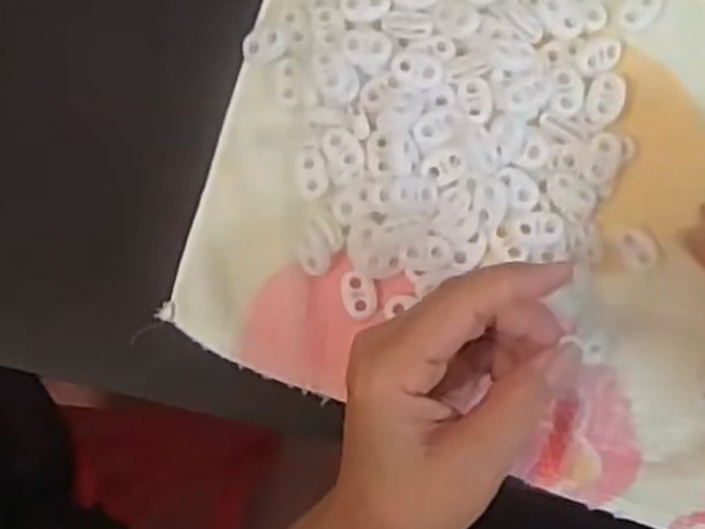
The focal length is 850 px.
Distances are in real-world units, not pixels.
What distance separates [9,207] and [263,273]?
0.135 meters

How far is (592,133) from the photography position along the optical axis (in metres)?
0.375

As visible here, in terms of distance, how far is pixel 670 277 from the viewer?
0.367 meters

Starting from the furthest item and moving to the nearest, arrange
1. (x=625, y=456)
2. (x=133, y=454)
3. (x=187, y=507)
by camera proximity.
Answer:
1. (x=187, y=507)
2. (x=133, y=454)
3. (x=625, y=456)

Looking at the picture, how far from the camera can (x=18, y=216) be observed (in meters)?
0.423

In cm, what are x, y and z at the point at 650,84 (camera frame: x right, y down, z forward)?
(13.1, -7.8, 38.6)

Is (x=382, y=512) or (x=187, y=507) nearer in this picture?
(x=382, y=512)

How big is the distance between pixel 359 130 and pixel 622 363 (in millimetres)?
152

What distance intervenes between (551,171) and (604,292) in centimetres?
5.7

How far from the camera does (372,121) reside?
14.90 inches

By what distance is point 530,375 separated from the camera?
0.311 meters

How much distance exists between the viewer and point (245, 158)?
39.4cm

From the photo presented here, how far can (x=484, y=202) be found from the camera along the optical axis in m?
0.365

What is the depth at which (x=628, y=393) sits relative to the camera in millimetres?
364

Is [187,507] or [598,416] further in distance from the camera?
[187,507]

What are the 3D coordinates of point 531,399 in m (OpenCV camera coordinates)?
(0.065, 0.049, 0.305)

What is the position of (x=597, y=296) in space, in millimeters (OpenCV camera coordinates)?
(106, 14, 368)

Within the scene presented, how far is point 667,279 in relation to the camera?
1.204 feet

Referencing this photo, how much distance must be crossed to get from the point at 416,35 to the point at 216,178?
109mm

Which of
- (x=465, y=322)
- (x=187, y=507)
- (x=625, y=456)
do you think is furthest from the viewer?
(x=187, y=507)

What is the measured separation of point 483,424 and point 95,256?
24.7 centimetres

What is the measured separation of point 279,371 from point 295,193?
0.079 m

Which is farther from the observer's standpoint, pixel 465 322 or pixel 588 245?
pixel 588 245
